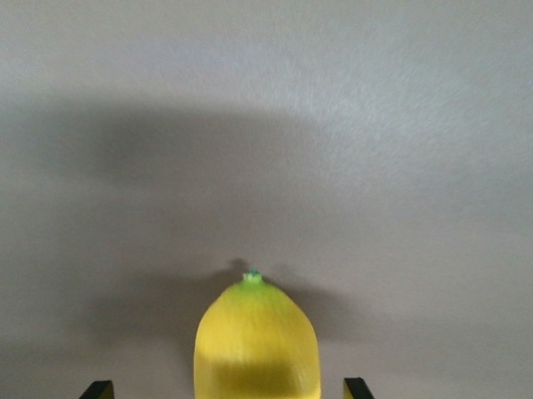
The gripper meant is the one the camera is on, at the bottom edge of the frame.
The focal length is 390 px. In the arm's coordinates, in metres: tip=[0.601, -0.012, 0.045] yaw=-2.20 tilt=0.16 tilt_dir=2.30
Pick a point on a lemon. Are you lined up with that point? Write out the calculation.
Lemon: at (255, 373)
Where the gripper would land: (229, 383)
Error right in the image ≈ 0.011 m
Error up in the image ≈ 0.009 m
Image right, in the arm's axes = (cos(yaw), sin(yaw)) = (cos(-2.20), sin(-2.20)) = (-0.589, -0.808)
Image up, in the arm's axes = (-sin(yaw), cos(yaw)) = (0.808, -0.589)
Move = error right × image right + error up × image up = 0.011 × (-0.589, -0.808) + 0.009 × (0.808, -0.589) = (0.001, -0.014) m
New position = tip + move = (0.601, -0.012) + (0.001, -0.014) = (0.602, -0.026) m
Distance to move = √(0.001² + (-0.014)²) = 0.014 m
Lined up (within 0.02 m)? 0.014 < 0.02, so yes
